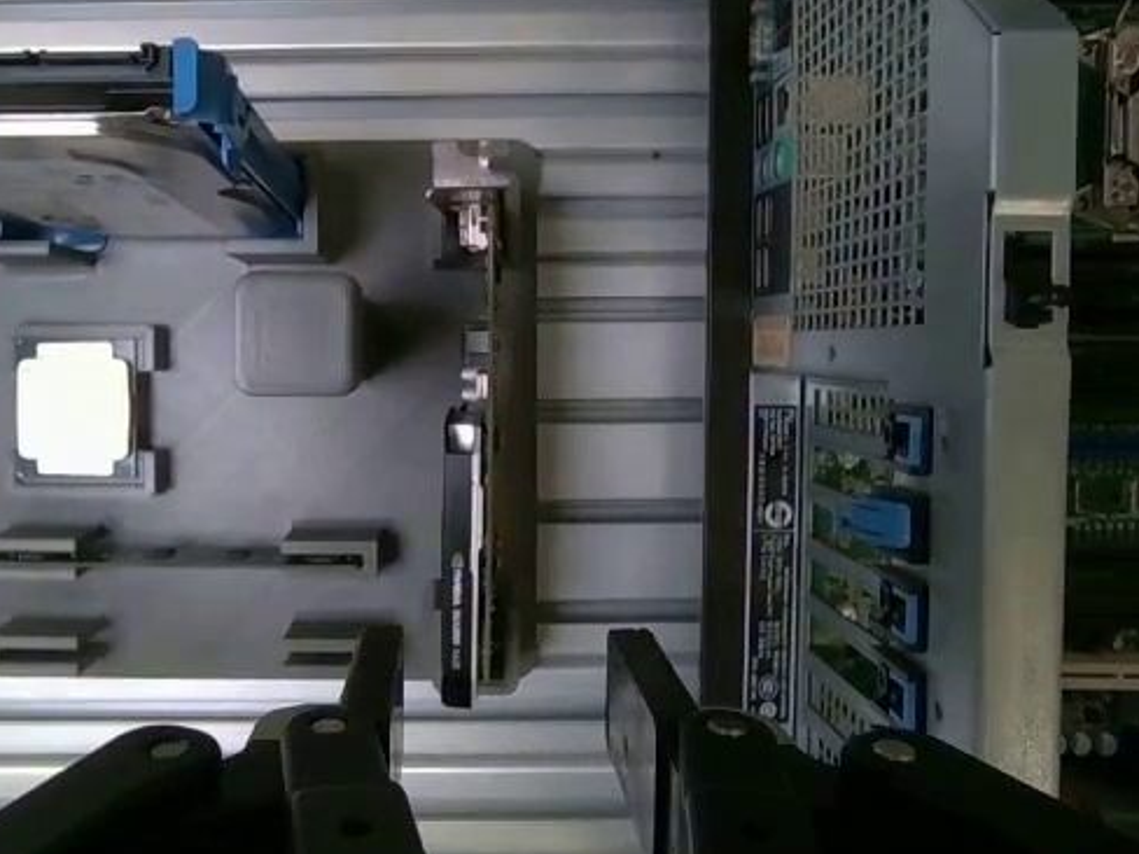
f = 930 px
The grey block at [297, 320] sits 0.214 metres from the camera.
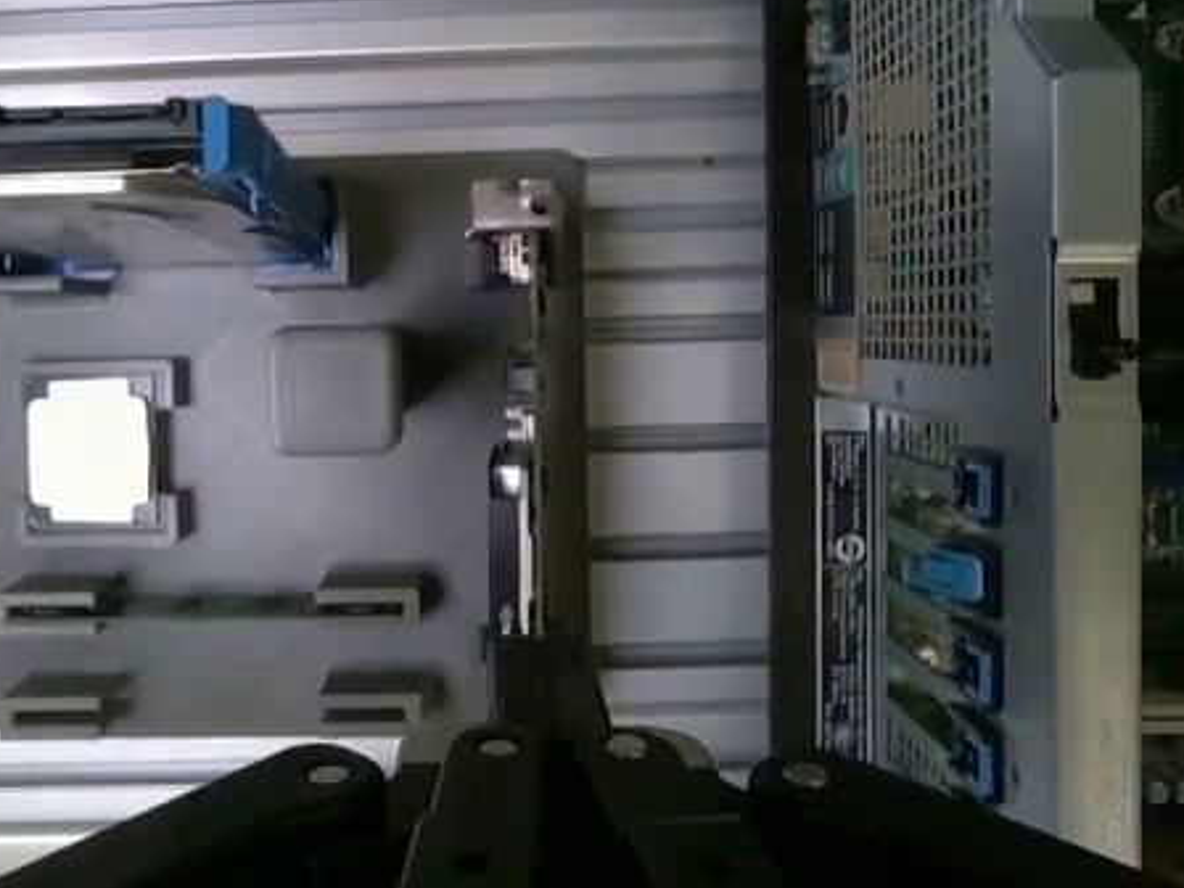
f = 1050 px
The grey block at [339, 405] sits 0.233 metres from the camera.
